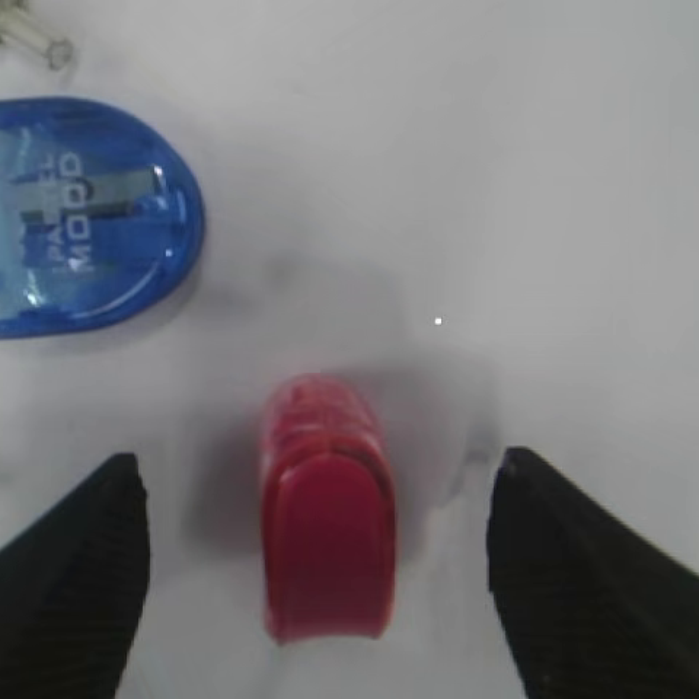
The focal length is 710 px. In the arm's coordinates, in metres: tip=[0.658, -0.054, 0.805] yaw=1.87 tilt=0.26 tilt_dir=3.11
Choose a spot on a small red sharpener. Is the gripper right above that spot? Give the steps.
Small red sharpener: pixel (324, 526)
Spot straight below the gripper: (316, 472)
Gap right in the picture ≈ -0.001 m
Gap up in the picture ≈ 0.001 m
Picture right, in the arm's axes = (cos(yaw), sin(yaw)) = (cos(1.87), sin(1.87)) = (-0.295, 0.956)
Picture up, in the arm's axes = (-sin(yaw), cos(yaw)) = (-0.956, -0.295)
Move = gap right * picture right + gap up * picture up = -0.001 * (-0.295, 0.956) + 0.001 * (-0.956, -0.295) = (-0.001, -0.001) m
New position = tip + move = (0.658, -0.054) + (-0.001, -0.001) = (0.657, -0.055) m
Distance to move = sqrt((-0.001)^2 + (-0.001)^2) = 0.001 m
Lined up (within 0.02 m)? 0.001 < 0.02, so yes
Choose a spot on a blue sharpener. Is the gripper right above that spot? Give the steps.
Blue sharpener: pixel (66, 219)
Spot straight below the gripper: (316, 472)
Gap right in the picture ≈ -0.038 m
Gap up in the picture ≈ 0.043 m
Picture right, in the arm's axes = (cos(yaw), sin(yaw)) = (cos(1.87), sin(1.87)) = (-0.295, 0.956)
Picture up, in the arm's axes = (-sin(yaw), cos(yaw)) = (-0.956, -0.295)
Move = gap right * picture right + gap up * picture up = -0.038 * (-0.295, 0.956) + 0.043 * (-0.956, -0.295) = (-0.030, -0.049) m
New position = tip + move = (0.658, -0.054) + (-0.030, -0.049) = (0.628, -0.103) m
Distance to move = sqrt((-0.030)^2 + (-0.049)^2) = 0.057 m
Lined up (within 0.02 m)? 0.057 >= 0.02, so no
